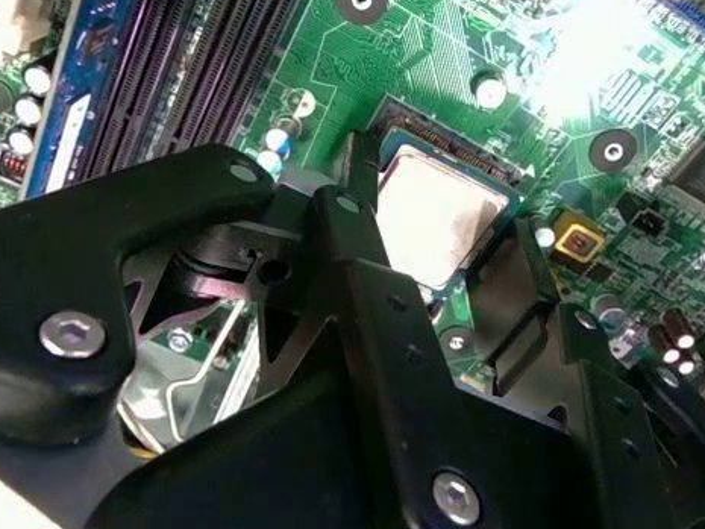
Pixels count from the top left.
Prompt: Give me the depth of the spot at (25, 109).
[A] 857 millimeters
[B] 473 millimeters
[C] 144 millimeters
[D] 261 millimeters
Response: [C]

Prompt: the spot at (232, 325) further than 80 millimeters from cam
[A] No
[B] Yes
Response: [B]

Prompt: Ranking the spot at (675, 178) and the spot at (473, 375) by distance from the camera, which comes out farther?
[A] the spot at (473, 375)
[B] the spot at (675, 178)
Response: [A]

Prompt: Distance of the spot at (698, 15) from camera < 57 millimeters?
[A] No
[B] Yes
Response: [A]

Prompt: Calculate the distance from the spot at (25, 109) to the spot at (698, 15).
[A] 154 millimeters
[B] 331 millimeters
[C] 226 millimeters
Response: [A]

